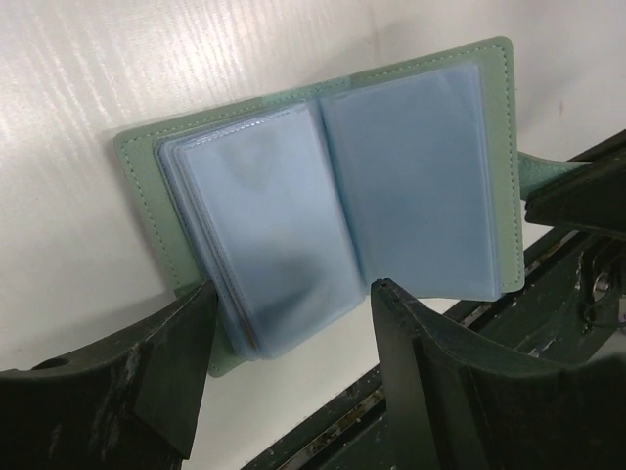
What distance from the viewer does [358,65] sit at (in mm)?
175

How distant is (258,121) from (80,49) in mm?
60

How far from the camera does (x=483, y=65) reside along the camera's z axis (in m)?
0.136

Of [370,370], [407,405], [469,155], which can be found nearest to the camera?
[407,405]

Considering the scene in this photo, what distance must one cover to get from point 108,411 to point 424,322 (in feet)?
0.233

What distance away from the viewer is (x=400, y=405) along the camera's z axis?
0.103m

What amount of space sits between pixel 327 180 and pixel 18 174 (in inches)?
4.19

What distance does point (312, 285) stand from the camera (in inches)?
6.48

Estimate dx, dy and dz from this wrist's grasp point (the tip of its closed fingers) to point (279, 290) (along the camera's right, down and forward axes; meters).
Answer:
(-0.008, 0.002, 0.007)

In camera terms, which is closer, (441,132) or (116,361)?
(116,361)

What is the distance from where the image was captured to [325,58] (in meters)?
0.166

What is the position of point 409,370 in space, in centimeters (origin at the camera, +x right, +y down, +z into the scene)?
(2.3, 3.2, 9.4)

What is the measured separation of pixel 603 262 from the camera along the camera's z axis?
33.5cm

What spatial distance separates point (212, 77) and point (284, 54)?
0.032m

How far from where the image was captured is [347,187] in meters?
0.164

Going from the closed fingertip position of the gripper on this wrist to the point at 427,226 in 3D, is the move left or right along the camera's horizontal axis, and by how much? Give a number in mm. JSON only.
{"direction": "right", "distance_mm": 53}

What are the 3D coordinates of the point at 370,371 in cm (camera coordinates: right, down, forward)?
(3.3, 7.8, 22.7)

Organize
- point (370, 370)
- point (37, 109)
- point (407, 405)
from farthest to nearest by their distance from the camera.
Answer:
1. point (370, 370)
2. point (37, 109)
3. point (407, 405)

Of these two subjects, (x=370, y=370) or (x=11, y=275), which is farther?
(x=370, y=370)

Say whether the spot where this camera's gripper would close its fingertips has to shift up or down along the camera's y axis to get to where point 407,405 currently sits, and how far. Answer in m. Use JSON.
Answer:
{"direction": "down", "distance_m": 0.023}

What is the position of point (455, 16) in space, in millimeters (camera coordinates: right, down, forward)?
(74, -119, 201)

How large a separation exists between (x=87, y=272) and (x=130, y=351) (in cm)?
6.9

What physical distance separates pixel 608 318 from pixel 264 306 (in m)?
0.380

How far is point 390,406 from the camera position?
0.381ft

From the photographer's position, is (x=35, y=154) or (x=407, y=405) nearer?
(x=407, y=405)

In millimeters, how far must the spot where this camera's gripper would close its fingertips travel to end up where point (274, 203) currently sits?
34

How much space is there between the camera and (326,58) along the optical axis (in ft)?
0.545
